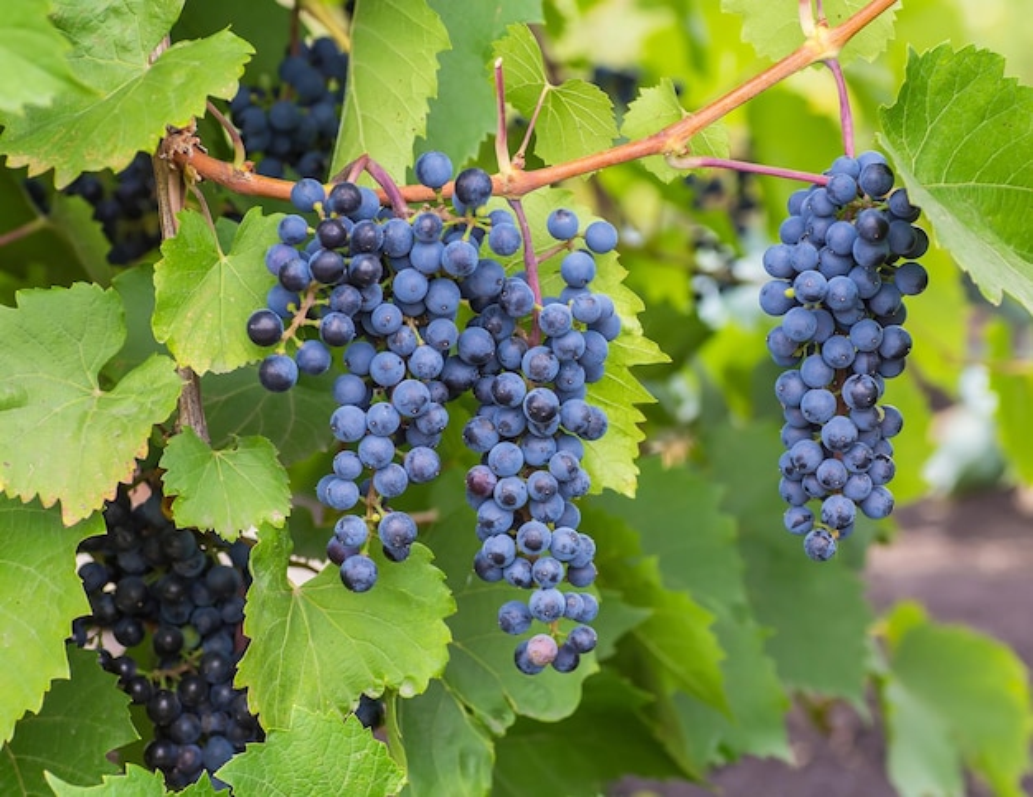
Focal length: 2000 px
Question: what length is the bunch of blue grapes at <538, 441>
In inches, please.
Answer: About 7.2 inches

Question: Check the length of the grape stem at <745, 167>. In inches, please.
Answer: About 2.6 inches

